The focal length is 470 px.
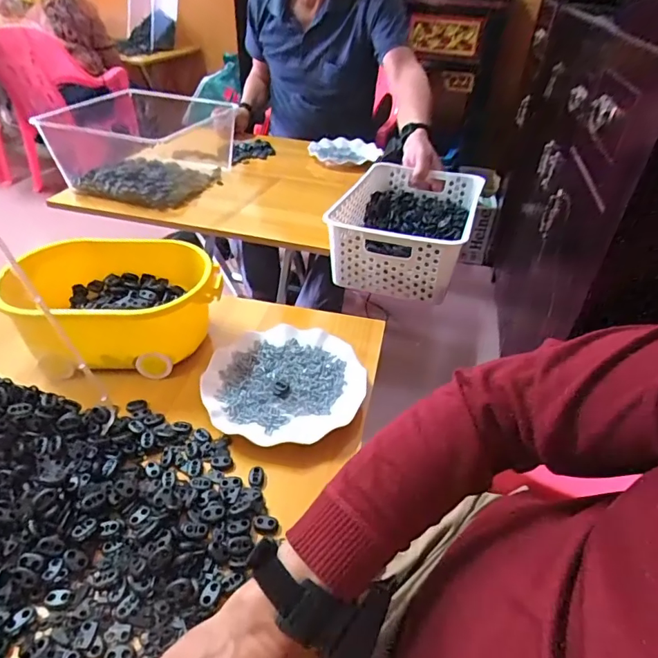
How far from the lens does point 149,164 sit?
3.517ft

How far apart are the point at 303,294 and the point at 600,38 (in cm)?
93.6

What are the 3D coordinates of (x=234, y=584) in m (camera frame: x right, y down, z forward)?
(-0.076, 0.207, 0.379)

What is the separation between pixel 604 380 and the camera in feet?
0.976

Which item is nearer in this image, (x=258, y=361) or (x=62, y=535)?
(x=62, y=535)

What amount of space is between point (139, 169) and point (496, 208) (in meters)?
1.276

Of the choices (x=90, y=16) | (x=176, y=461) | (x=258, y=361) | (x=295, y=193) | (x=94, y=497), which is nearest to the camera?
(x=94, y=497)

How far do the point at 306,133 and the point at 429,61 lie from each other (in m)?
0.500

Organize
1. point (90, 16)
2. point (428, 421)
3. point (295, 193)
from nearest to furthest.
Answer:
point (428, 421) < point (295, 193) < point (90, 16)

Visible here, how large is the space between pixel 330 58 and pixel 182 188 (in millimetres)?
629

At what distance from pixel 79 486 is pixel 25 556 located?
0.063 meters

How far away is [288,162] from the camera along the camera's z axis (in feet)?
3.960

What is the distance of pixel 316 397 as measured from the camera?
537mm

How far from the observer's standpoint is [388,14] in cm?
122.3

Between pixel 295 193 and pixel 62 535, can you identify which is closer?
pixel 62 535

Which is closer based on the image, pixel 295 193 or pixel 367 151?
pixel 295 193

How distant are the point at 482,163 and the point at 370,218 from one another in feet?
4.209

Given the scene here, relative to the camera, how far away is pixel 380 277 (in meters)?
0.692

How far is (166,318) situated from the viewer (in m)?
0.520

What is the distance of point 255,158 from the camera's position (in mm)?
1209

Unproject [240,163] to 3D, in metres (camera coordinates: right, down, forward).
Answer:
(-0.221, -0.415, 1.172)

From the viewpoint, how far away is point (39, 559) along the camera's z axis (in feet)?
1.241

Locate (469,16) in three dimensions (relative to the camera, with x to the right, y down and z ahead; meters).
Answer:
(0.474, -1.052, 1.575)
